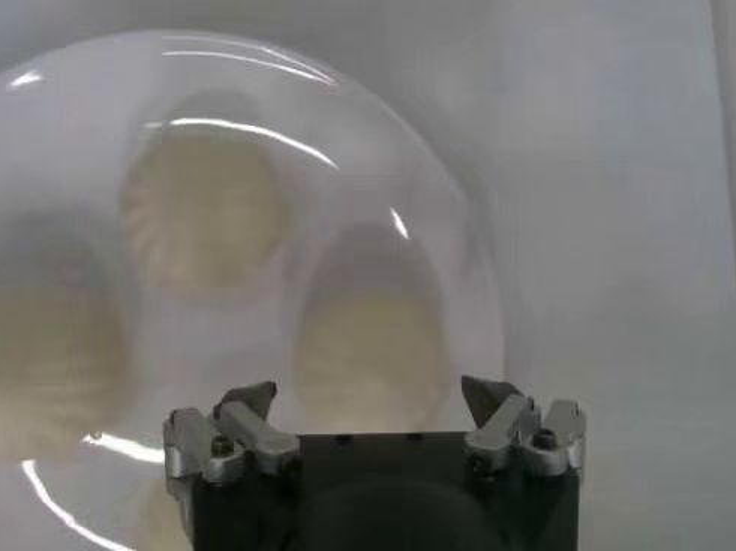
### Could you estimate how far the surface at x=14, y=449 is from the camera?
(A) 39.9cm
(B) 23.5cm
B

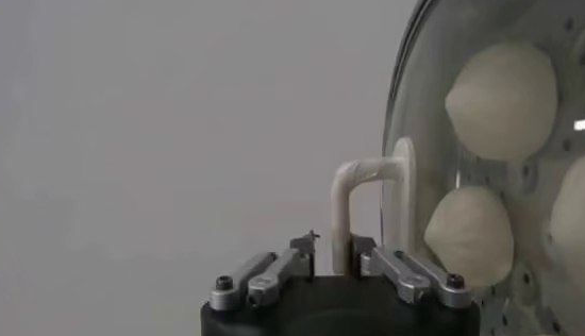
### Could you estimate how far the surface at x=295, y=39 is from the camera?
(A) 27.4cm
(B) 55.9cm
B

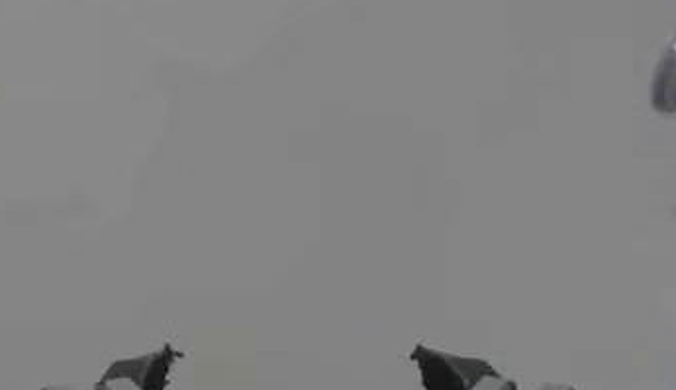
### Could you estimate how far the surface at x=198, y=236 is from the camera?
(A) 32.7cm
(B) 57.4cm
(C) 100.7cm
B

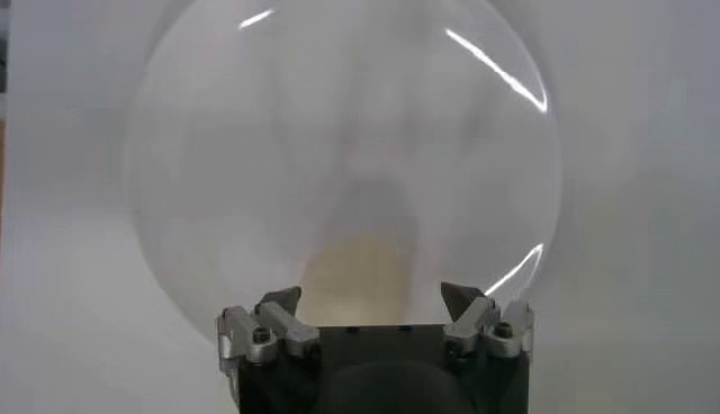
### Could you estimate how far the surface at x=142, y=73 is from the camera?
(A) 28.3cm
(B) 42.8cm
A

